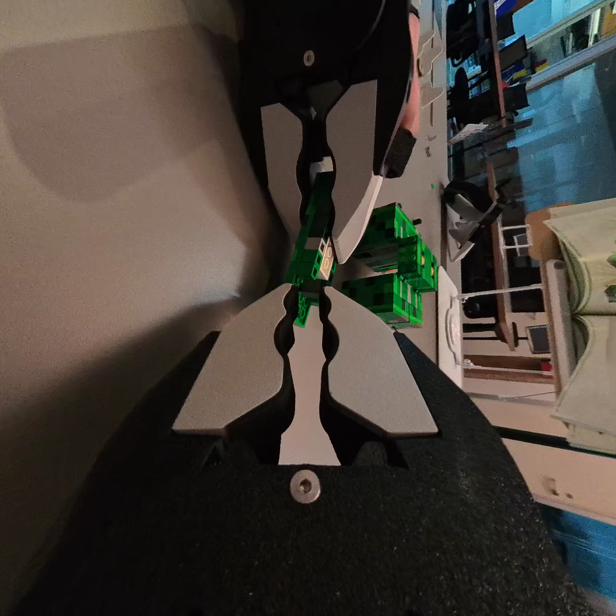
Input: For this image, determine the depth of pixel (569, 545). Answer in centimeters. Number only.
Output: 247.6
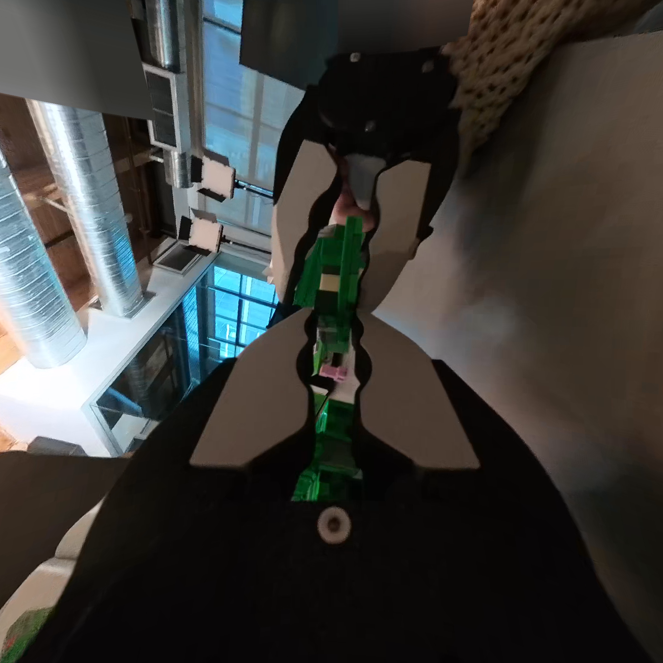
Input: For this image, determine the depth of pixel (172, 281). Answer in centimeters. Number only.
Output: 375.4
